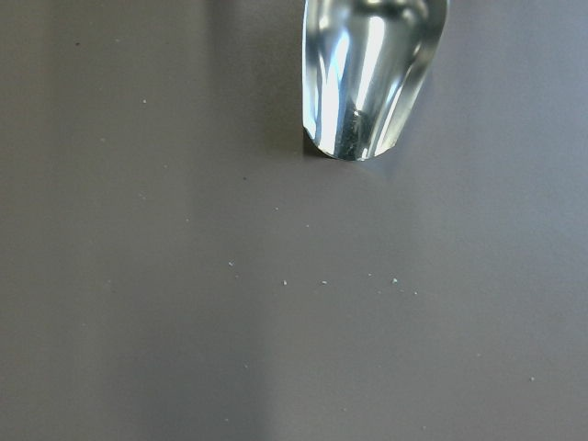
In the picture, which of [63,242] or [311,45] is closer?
[311,45]

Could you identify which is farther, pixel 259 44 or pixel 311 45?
pixel 259 44

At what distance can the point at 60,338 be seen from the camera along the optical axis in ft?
1.010

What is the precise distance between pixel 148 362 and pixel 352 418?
15.2cm

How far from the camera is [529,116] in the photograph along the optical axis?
321 millimetres

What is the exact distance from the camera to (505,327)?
0.308 meters

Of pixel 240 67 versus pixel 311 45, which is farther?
pixel 240 67

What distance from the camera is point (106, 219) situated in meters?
0.316

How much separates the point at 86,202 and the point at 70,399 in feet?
0.467

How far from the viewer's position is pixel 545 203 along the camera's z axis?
0.315 metres

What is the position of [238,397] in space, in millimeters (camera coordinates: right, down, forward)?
(-41, 128, 304)

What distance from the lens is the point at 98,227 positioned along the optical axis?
12.41 inches

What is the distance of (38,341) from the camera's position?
308mm

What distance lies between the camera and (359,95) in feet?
0.987

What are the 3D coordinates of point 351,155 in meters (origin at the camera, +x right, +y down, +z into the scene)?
(0.041, -0.046, 0.307)

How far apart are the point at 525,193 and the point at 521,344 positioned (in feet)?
0.362

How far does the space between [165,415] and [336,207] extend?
0.637 ft

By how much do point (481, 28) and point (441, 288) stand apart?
7.95 inches

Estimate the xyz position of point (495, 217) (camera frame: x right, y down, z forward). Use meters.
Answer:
(0.149, -0.001, 0.315)

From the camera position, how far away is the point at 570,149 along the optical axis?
31.9 cm

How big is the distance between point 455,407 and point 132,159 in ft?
0.976
